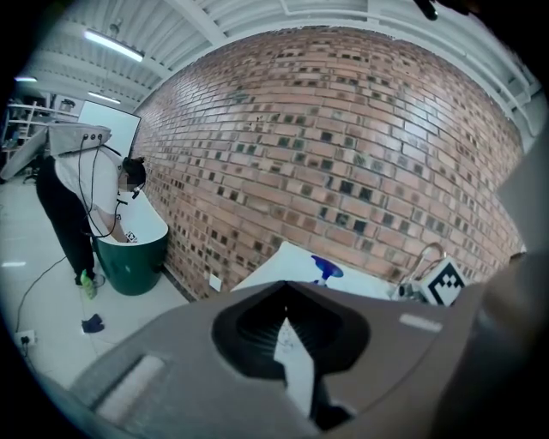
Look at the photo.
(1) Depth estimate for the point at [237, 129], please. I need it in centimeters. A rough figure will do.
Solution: 58
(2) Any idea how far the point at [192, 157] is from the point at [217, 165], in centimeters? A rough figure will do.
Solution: 27
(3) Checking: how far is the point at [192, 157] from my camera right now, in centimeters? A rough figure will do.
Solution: 71
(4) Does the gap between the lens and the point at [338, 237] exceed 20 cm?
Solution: Yes
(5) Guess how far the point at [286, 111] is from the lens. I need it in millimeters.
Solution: 494
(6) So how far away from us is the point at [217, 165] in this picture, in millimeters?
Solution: 635
